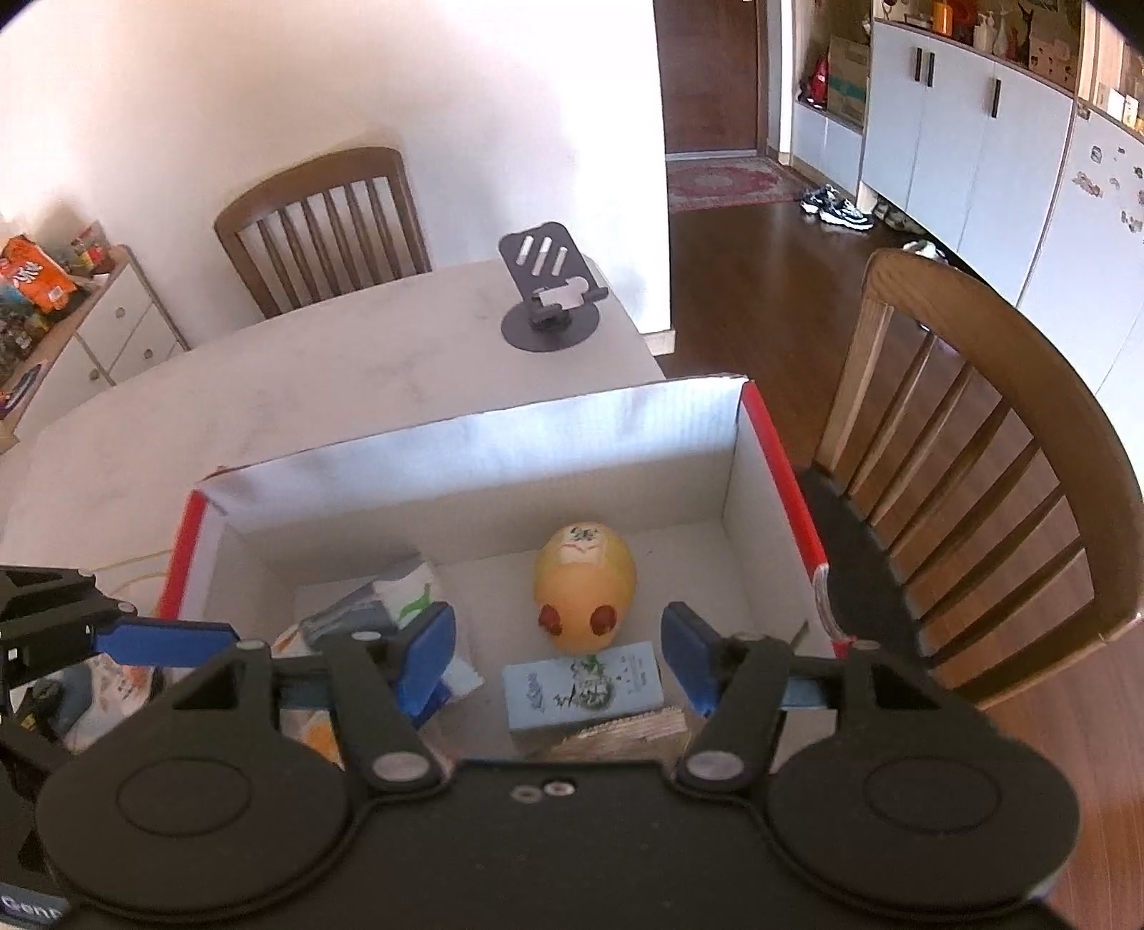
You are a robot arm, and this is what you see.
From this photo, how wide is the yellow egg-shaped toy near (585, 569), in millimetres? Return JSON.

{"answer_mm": 44}

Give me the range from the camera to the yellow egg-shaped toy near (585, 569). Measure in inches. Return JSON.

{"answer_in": 8.7}

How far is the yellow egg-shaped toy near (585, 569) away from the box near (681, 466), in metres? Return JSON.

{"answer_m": 0.077}

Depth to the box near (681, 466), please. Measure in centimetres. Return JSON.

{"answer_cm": 26.0}

